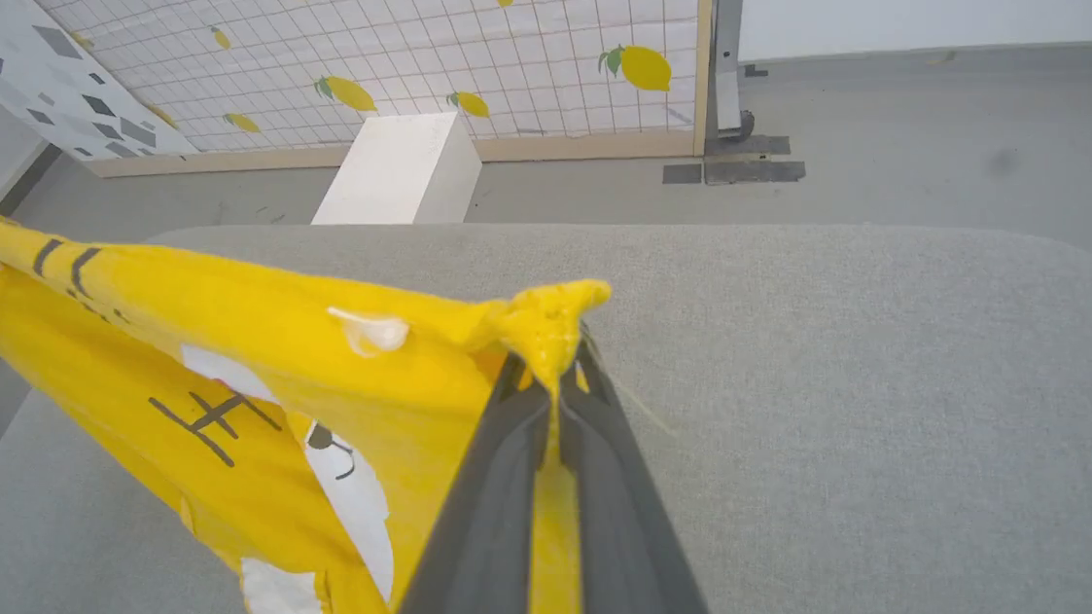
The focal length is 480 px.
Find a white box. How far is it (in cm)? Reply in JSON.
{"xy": [401, 169], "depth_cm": 93.8}
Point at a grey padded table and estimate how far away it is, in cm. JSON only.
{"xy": [838, 403], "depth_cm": 31.8}
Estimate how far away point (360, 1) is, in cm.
81.5
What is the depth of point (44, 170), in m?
1.702
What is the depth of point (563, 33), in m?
0.794
